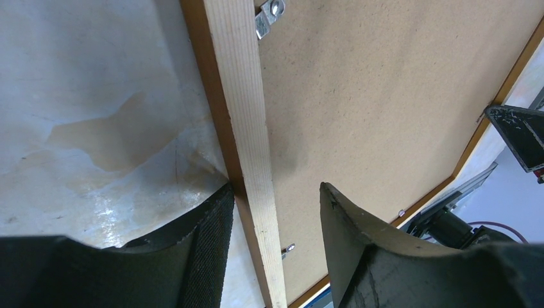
By how much should the gripper move forward to bring its tips level with the brown backing board @ [386, 70]? Roughly is fine. Say it as you would aloud.
seven centimetres
Please report the distance between the fingertips and the small metal clip @ [267, 12]. Roughly is fine. Say it as you would aloud.
nine centimetres
Does the ray from the fingers go within 4.7 centimetres of the brown backing board @ [386, 70]?
no
